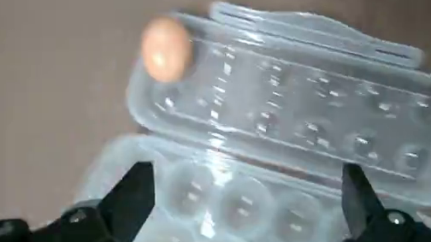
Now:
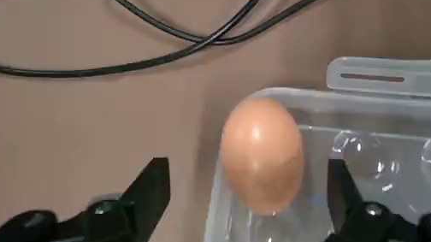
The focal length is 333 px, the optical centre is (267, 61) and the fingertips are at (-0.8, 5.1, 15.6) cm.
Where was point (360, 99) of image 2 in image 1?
[228, 28]
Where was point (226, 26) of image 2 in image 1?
out of view
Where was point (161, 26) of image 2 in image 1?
out of view
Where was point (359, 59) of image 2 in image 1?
[229, 4]
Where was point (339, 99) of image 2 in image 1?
[216, 26]
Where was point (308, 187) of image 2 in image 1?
[192, 72]
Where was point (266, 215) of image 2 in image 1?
[165, 84]
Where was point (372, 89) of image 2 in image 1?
[235, 23]
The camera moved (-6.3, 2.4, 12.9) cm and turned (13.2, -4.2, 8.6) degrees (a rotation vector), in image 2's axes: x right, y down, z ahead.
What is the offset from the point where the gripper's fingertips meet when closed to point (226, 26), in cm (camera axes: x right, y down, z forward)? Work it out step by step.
Match in image 1: out of view, so can't triangulate
Depth by eye ≈ 22.3 cm
Right of the camera = (x - centre x) × depth / focal length = (226 - 267) × 22.3 / 333 = -2.7 cm
Down from the camera = (y - centre y) × depth / focal length = (26 - 61) × 22.3 / 333 = -2.3 cm
From the fingertips = (right, down, depth) - fingertips = (-2.7, -2.3, 22.3) - (-0.8, 5.1, 15.6) = (-1.9, -7.4, 6.7) cm
If I closed now, would that point be between the fingertips? no
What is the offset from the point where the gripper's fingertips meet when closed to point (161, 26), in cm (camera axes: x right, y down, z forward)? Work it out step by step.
Match in image 1: out of view, so can't triangulate
Depth by eye ≈ 23.4 cm
Right of the camera = (x - centre x) × depth / focal length = (161 - 267) × 23.4 / 333 = -7.4 cm
Down from the camera = (y - centre y) × depth / focal length = (26 - 61) × 23.4 / 333 = -2.5 cm
From the fingertips = (right, down, depth) - fingertips = (-7.4, -2.5, 23.4) - (-0.8, 5.1, 15.6) = (-6.6, -7.6, 7.8) cm
If I closed now, would that point be between the fingertips? no
